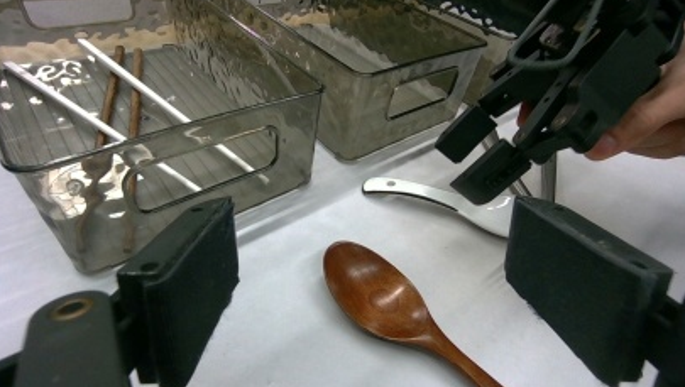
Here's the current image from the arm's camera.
How much distance separates the camera from the surface at [136, 115]? A rough figure will do. Use a full sentence.
Answer: The z-distance from the camera to the surface at [136, 115] is 28 cm.
Tell me how far into the scene the surface at [442, 345] sits, measured from the camera. A rough figure will do. Use a full sentence.
Answer: The distance from the camera to the surface at [442, 345] is 18 cm.
What depth would a depth sensor at the camera report for the surface at [105, 267]? A rough figure will do. Use a full sentence.
Answer: Measured from the camera, the surface at [105, 267] is 19 cm away.
Of the surface at [122, 193] and the surface at [361, 262], which lies nearer to the camera? Use a full sentence.
Answer: Of the two, the surface at [122, 193] and the surface at [361, 262], the one nearest the camera is the surface at [122, 193].
Please determine how far apart the surface at [136, 115] and the surface at [442, 345] are. A rough figure will do. Use a full sentence.
Answer: The real-world distance between the surface at [136, 115] and the surface at [442, 345] is approximately 27 cm.
Give me the direct distance from the surface at [127, 239] to the surface at [361, 262]. A rough figure will do. Reply in plain English.
Answer: Straight-line distance, the surface at [127, 239] to the surface at [361, 262]: 12 cm.
